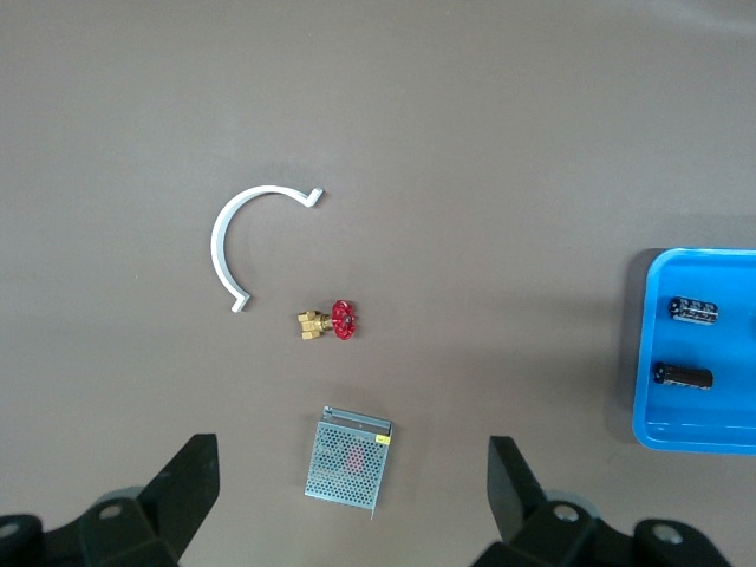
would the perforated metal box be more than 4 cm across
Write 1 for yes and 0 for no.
1
